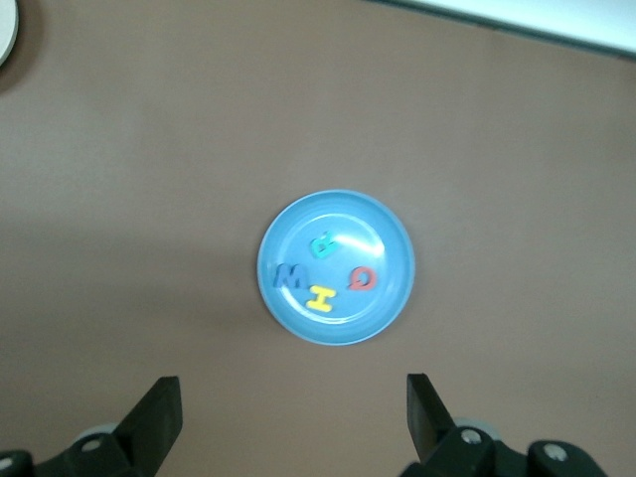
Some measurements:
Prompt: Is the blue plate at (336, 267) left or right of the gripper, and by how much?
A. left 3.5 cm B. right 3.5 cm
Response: B.

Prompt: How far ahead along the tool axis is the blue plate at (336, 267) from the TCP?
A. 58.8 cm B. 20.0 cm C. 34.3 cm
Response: C.

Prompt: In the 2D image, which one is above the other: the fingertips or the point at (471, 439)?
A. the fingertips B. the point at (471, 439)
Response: A.

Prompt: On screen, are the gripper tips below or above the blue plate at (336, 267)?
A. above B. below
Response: B.

